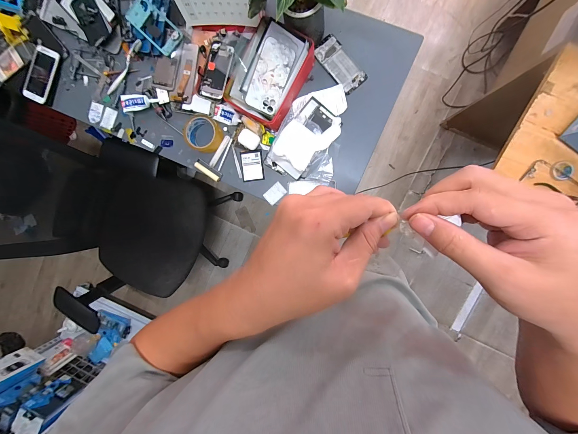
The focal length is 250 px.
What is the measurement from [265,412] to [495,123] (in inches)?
54.87

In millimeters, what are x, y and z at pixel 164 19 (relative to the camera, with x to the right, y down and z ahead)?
(-341, -539, 683)

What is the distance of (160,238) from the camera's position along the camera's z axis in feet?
3.658

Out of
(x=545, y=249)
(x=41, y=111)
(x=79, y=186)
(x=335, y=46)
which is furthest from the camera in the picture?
(x=41, y=111)

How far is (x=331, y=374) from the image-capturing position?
200 mm

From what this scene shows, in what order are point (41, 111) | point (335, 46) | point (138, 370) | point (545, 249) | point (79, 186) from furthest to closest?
1. point (41, 111)
2. point (79, 186)
3. point (335, 46)
4. point (138, 370)
5. point (545, 249)

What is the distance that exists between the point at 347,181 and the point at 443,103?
1019mm

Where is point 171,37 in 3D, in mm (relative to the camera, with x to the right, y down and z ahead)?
(-322, -489, 684)

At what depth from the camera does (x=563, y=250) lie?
0.500 ft

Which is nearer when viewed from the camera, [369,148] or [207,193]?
[369,148]

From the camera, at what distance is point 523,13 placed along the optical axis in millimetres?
1088

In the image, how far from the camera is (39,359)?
123.9cm

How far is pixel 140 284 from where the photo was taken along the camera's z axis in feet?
3.663

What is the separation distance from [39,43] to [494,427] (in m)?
1.216

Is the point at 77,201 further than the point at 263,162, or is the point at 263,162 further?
the point at 77,201

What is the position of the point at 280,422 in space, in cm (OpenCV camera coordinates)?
(-0.6, 13.7, 16.7)

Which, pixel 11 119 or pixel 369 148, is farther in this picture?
pixel 11 119

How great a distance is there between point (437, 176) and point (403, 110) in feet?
1.269

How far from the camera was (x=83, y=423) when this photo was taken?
8.81 inches

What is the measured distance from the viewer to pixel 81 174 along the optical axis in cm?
109.3

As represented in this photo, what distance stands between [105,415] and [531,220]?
1.200 feet

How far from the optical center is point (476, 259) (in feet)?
0.571

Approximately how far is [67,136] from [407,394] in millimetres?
1917
